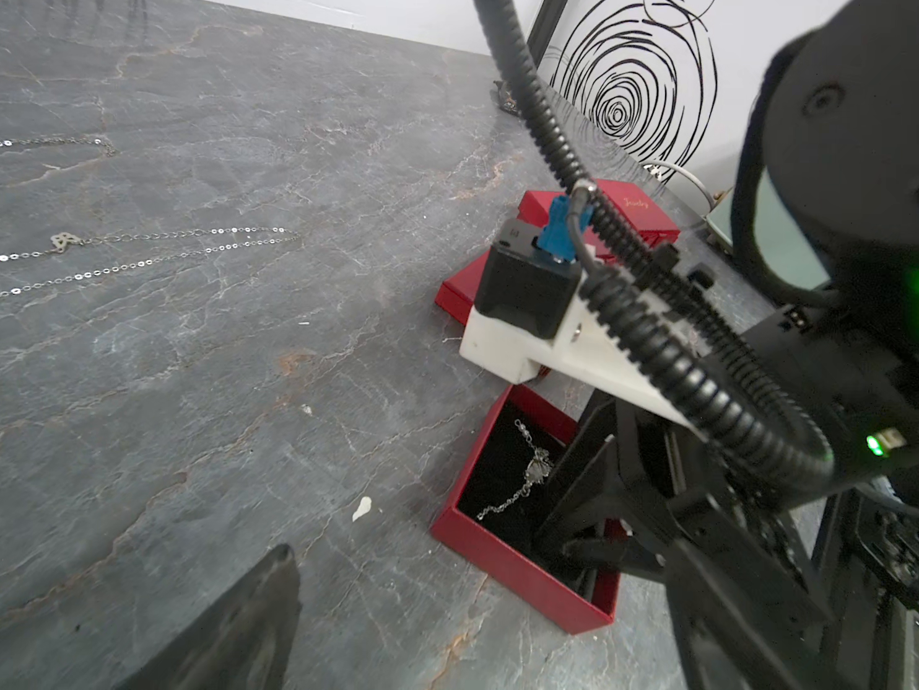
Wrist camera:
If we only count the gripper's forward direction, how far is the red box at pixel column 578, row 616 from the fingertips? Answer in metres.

0.047 m

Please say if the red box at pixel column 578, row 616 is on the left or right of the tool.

right

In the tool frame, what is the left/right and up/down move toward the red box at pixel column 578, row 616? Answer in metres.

right by 0.043 m, down by 0.104 m

